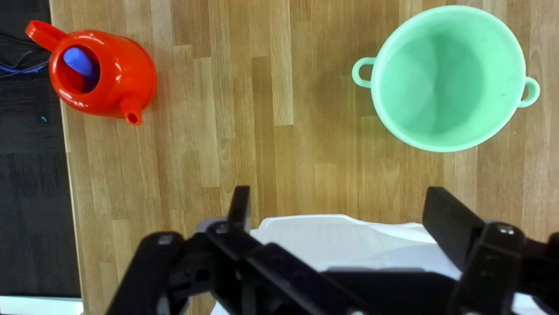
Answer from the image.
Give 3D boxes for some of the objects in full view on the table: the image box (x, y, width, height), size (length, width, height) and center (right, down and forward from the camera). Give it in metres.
red teapot: [26, 21, 130, 104]; [0.151, 0.097, 0.087]; [-0.221, -0.105, 0.411] m
green pot: [352, 6, 188, 146]; [0.158, 0.154, 0.059]; [0.187, -0.088, 0.378] m

